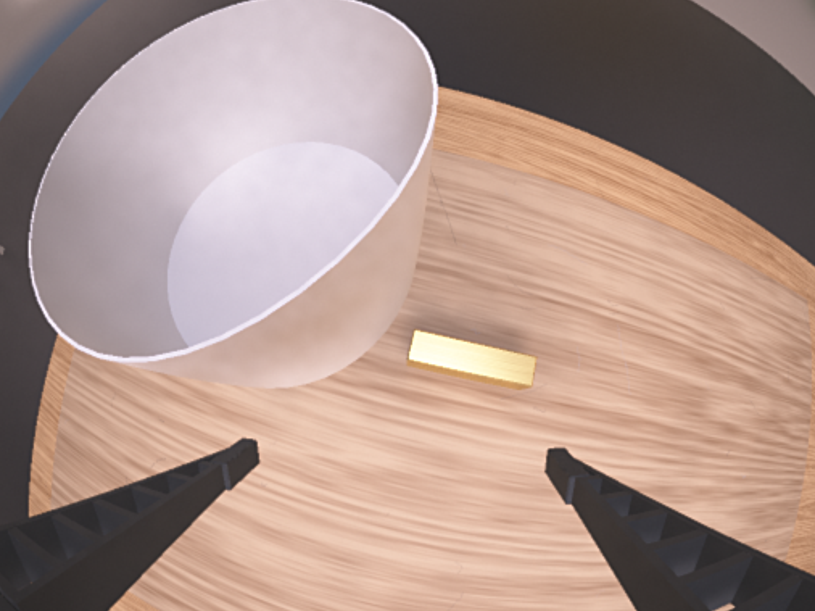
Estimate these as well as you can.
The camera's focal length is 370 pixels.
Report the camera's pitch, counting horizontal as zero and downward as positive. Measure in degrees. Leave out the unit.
73
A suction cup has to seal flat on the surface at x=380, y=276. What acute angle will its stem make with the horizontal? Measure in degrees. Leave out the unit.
1
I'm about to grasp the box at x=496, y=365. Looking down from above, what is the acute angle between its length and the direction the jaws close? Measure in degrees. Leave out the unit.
12
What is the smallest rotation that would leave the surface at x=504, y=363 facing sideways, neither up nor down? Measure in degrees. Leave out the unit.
90
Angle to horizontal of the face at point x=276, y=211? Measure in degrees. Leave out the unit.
0
